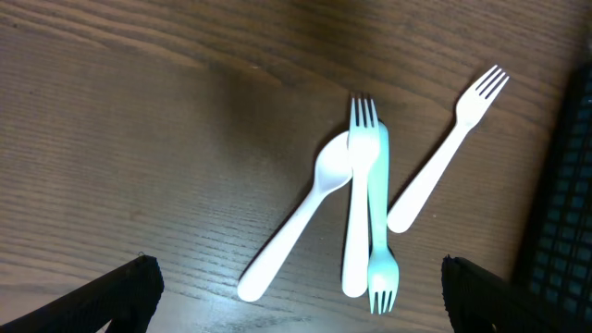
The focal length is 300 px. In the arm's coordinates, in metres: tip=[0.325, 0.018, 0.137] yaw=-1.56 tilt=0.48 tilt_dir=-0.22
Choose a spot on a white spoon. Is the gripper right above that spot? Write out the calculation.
White spoon: pixel (331, 166)
Spot straight below the gripper: (275, 210)
Gap right in the image ≈ 0.043 m
Gap up in the image ≈ 0.036 m
Image right, in the arm's axes = (cos(yaw), sin(yaw)) = (cos(-1.56), sin(-1.56)) = (0.011, -1.000)
Image up, in the arm's axes = (-sin(yaw), cos(yaw)) = (1.000, 0.011)
Move = gap right × image right + gap up × image up = 0.043 × (0.011, -1.000) + 0.036 × (1.000, 0.011) = (0.036, -0.043) m
New position = tip + move = (0.325, 0.018) + (0.036, -0.043) = (0.361, -0.025) m
Distance to move = √(0.036² + (-0.043)²) = 0.056 m
Lined up (within 0.02 m)? 0.056 ≥ 0.02, so no
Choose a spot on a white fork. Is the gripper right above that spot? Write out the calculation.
White fork: pixel (477, 97)
Spot straight below the gripper: (275, 210)
Gap right in the image ≈ 0.171 m
Gap up in the image ≈ 0.096 m
Image right, in the arm's axes = (cos(yaw), sin(yaw)) = (cos(-1.56), sin(-1.56)) = (0.011, -1.000)
Image up, in the arm's axes = (-sin(yaw), cos(yaw)) = (1.000, 0.011)
Move = gap right × image right + gap up × image up = 0.171 × (0.011, -1.000) + 0.096 × (1.000, 0.011) = (0.098, -0.170) m
New position = tip + move = (0.325, 0.018) + (0.098, -0.170) = (0.423, -0.152) m
Distance to move = √(0.098² + (-0.170)²) = 0.196 m
Lined up (within 0.02 m)? 0.196 ≥ 0.02, so no
